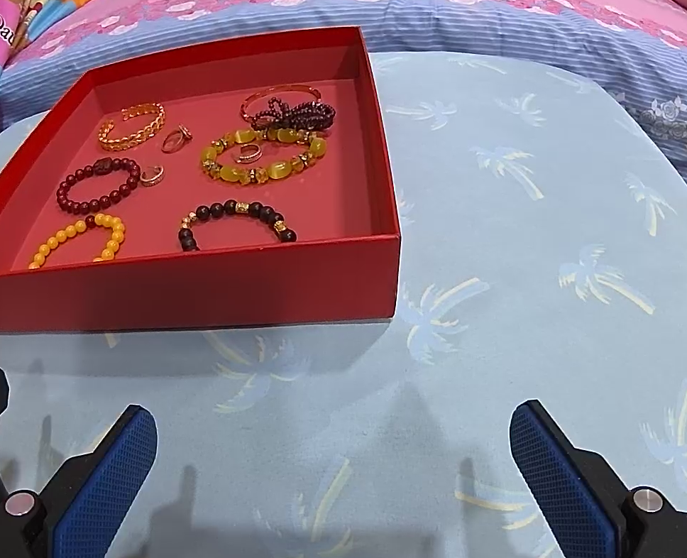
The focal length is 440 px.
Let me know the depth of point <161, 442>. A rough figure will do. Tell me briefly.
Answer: Around 6 inches.
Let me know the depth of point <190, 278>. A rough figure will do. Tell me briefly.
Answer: Around 6 inches.
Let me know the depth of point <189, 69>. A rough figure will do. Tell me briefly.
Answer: Around 13 inches.
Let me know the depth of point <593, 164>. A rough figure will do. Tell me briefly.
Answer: Around 10 inches.
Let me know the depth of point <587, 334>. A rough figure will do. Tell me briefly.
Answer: Around 7 inches.
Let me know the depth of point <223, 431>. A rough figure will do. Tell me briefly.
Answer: Around 6 inches.
